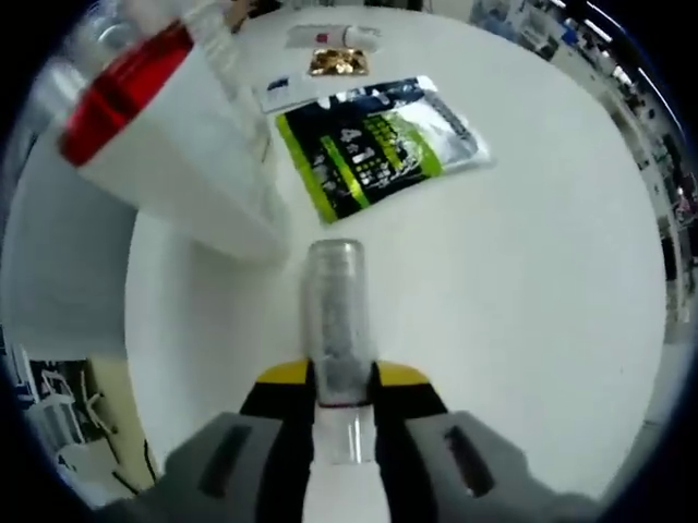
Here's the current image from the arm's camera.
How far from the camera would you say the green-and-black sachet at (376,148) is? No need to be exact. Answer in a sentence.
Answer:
The distance from the camera to the green-and-black sachet at (376,148) is 15 cm.
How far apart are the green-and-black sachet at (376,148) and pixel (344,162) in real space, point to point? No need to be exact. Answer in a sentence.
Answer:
distance from the green-and-black sachet at (376,148) to pixel (344,162) is roughly 3 cm
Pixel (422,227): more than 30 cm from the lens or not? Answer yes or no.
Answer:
No.
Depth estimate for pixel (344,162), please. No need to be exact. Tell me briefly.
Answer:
From the lens, pixel (344,162) is about 15 cm away.
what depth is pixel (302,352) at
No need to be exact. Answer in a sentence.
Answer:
From the look of it, pixel (302,352) is 12 cm from the camera.
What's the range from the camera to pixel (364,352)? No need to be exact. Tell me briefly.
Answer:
The image puts pixel (364,352) at a depth of 10 cm.
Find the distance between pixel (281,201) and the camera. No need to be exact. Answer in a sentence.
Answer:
From the look of it, pixel (281,201) is 14 cm from the camera.
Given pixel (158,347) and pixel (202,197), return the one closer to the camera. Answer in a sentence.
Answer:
Comparing pixel (158,347) with pixel (202,197), the nearer to the camera is pixel (202,197).
